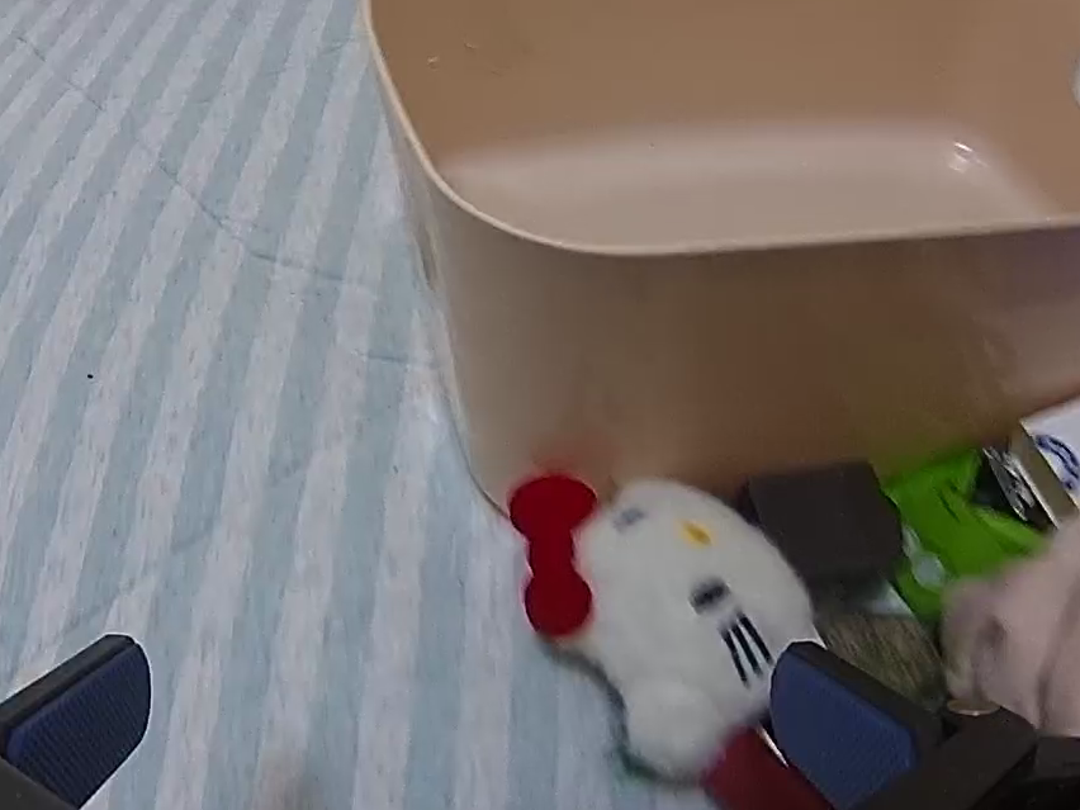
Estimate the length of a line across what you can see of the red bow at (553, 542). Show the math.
True span ~ 3.9 cm
Endpoints: (553, 474), (553, 638)
Apparent span = 638 - 474 = 164 px
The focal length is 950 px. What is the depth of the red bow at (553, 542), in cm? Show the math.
Depth = focal length * true span / apparent span = 950 * 3.9 / 164 = 22.6 cm
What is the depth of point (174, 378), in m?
0.291
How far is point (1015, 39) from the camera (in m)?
0.338
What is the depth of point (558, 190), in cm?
35.8
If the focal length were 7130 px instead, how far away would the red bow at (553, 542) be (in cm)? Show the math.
Depth = focal length * true span / apparent span = 7130 * 3.9 / 164 = 169.6 cm
